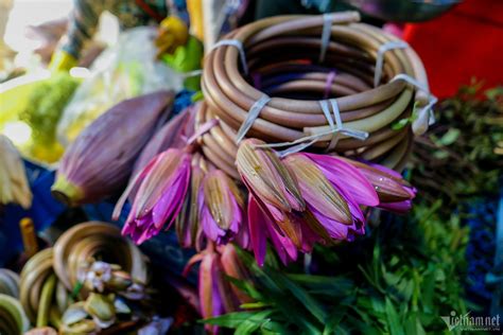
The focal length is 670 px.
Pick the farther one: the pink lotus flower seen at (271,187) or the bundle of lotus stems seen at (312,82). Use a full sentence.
From the camera's viewpoint, the farther of the pink lotus flower seen at (271,187) and the bundle of lotus stems seen at (312,82) is the bundle of lotus stems.
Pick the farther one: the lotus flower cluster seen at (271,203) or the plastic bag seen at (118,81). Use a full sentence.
From the camera's viewpoint, the farther of the lotus flower cluster seen at (271,203) and the plastic bag seen at (118,81) is the plastic bag.
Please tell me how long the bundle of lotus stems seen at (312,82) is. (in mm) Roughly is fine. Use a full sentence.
The estimate for the length of the bundle of lotus stems seen at (312,82) is 271 mm.
